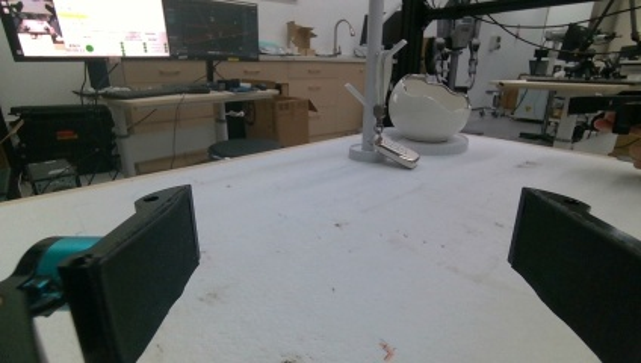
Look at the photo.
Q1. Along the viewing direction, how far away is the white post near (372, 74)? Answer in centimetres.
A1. approx. 46 cm

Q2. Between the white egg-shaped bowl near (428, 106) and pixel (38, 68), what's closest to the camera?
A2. the white egg-shaped bowl near (428, 106)

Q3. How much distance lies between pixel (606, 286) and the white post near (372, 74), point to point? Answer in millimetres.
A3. approx. 435 mm

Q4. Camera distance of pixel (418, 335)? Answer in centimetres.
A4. approx. 17 cm

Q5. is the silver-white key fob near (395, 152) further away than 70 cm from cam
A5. no

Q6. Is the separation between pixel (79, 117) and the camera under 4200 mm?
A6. yes

